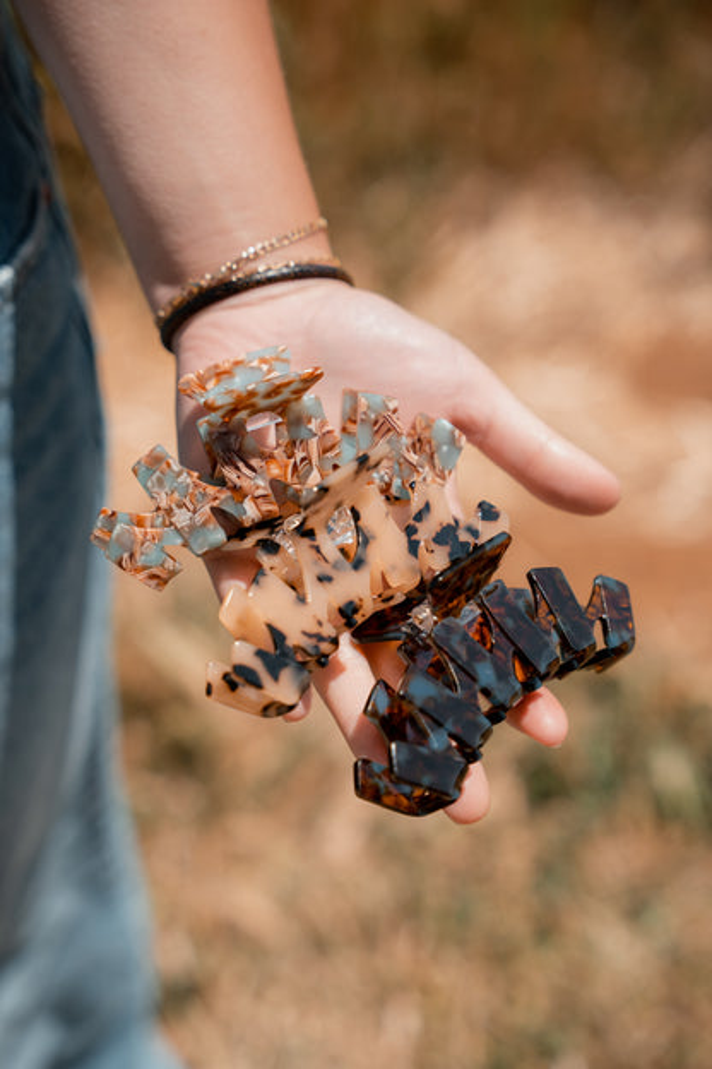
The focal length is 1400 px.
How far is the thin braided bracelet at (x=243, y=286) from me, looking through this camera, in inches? About 17.2 inches.
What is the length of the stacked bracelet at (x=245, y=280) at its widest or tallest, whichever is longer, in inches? Roughly 2.4 inches at its longest.
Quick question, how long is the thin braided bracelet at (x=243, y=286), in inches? Looks like 2.3 inches.
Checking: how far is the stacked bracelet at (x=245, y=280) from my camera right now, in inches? 17.1 inches from the camera.
